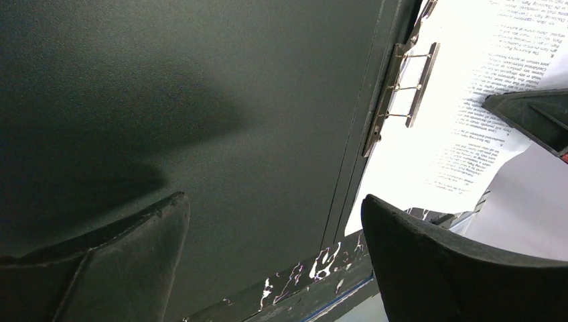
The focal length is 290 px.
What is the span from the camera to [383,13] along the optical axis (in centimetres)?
20.0

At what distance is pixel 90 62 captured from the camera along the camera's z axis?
0.114 m

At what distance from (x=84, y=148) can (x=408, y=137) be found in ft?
0.910

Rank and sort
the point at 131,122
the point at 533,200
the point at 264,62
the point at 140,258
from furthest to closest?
the point at 533,200, the point at 264,62, the point at 131,122, the point at 140,258

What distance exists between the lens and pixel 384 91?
0.238m

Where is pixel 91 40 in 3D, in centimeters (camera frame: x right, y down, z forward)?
(-7.3, -4.8, 11.1)

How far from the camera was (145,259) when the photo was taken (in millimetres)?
102

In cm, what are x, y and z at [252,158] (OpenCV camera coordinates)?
(-1.7, -0.3, 18.8)

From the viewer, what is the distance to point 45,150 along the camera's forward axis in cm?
11.8

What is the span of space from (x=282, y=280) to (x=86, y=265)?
23.6 cm

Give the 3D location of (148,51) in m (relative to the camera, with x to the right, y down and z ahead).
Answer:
(-0.056, -0.049, 0.124)

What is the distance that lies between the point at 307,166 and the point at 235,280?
4.30 inches

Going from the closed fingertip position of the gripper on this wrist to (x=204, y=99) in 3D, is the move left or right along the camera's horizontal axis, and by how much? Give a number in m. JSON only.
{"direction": "left", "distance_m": 0.036}

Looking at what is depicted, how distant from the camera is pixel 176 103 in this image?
0.465 ft

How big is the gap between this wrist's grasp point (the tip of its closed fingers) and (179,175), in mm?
55

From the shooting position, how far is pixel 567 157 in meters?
0.264

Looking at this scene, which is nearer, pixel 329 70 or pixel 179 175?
pixel 179 175

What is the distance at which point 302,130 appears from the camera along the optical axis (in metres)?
0.203

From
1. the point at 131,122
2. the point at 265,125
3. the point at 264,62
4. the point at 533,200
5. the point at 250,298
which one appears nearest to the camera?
the point at 131,122

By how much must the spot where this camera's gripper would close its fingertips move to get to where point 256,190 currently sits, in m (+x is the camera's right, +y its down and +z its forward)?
(-0.013, 0.001, 0.054)

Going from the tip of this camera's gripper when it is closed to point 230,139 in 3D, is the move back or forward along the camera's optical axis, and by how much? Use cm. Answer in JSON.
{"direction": "forward", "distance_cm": 2.1}

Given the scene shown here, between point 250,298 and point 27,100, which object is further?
point 250,298

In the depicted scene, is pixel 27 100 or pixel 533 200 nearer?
pixel 27 100

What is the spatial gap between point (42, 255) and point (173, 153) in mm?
86

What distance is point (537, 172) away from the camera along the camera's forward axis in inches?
23.92

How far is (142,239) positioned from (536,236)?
0.817 metres

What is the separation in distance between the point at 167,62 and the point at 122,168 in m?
0.055
